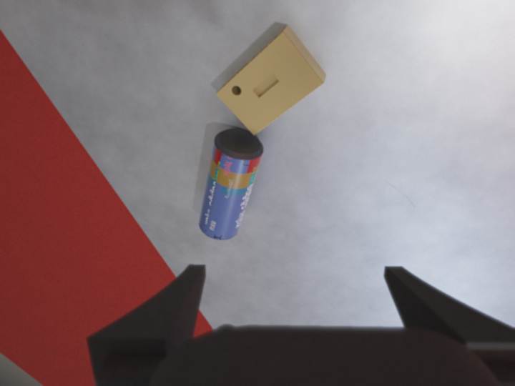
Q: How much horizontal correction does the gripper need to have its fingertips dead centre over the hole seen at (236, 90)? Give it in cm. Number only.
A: 9.9
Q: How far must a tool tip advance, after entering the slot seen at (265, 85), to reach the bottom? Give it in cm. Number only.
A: 0.5
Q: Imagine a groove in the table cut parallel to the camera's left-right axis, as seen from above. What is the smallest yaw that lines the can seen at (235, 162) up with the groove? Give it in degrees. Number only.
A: 76
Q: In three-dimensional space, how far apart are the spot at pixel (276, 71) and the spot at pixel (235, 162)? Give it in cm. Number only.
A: 9.5
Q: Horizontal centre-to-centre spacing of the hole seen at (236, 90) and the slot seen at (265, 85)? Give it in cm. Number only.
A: 2.9
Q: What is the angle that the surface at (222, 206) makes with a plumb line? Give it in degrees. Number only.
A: 85
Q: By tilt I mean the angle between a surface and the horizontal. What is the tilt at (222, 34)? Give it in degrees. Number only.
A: 0
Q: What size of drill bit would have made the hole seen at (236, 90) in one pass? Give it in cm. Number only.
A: 1.0
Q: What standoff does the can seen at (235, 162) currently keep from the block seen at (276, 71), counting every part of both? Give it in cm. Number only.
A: 0.9
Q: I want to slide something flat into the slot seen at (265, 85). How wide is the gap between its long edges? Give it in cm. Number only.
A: 1.0
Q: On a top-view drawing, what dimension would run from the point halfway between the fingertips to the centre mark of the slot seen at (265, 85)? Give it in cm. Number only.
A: 6.9
